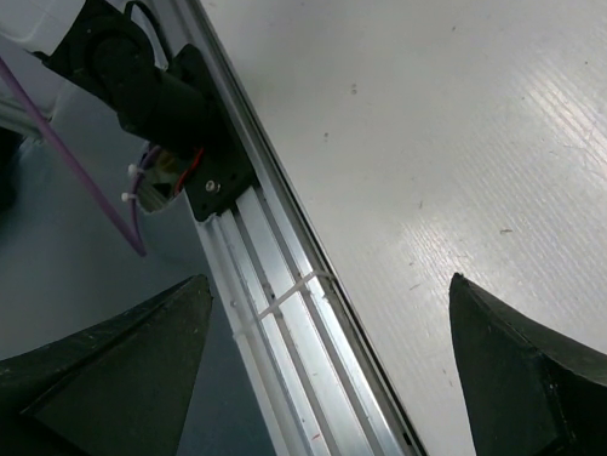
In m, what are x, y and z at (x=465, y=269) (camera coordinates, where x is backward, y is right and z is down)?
(-0.276, 0.096, 0.025)

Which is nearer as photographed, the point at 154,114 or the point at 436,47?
the point at 436,47

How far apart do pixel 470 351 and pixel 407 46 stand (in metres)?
0.278

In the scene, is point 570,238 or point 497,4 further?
point 497,4

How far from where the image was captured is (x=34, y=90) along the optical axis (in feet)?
2.264

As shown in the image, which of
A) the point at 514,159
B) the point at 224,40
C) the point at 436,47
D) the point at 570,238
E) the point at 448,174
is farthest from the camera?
the point at 224,40

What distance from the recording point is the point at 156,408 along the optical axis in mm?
110

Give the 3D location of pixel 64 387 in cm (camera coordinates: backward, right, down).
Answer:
(-7.6, -3.7, 2.5)

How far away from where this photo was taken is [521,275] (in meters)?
0.255

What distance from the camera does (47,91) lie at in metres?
0.699

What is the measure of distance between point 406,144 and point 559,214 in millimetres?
112

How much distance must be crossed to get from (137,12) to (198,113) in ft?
0.839

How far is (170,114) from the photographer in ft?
1.349

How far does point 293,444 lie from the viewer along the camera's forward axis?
32.3 cm

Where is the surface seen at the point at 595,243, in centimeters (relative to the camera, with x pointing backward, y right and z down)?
(-23.4, 15.2, 0.8)

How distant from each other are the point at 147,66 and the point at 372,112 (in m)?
0.179

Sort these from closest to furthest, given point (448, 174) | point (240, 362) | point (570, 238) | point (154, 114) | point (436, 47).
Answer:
point (570, 238), point (448, 174), point (436, 47), point (240, 362), point (154, 114)

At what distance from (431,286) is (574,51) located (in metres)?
0.161

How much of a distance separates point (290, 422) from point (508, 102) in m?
0.255

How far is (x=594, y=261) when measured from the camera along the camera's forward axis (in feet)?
0.765

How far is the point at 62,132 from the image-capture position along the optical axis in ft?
2.213

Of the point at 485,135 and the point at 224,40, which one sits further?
the point at 224,40

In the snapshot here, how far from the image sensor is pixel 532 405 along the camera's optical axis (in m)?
0.078
